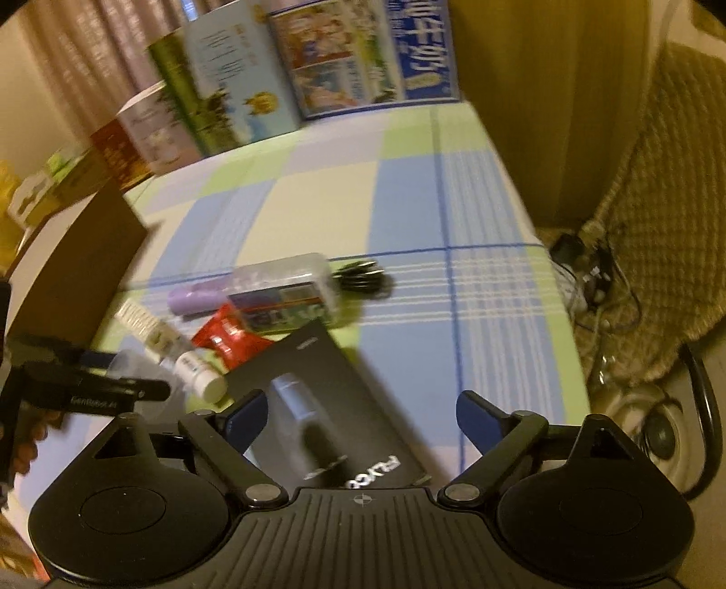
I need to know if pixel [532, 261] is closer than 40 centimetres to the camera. Yes
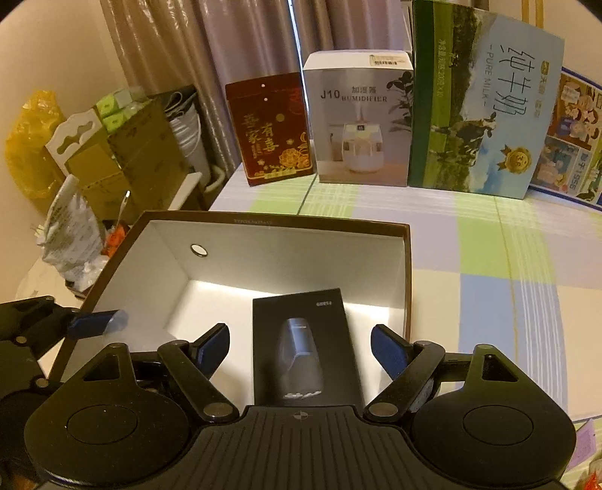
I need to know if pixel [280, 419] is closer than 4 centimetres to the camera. No
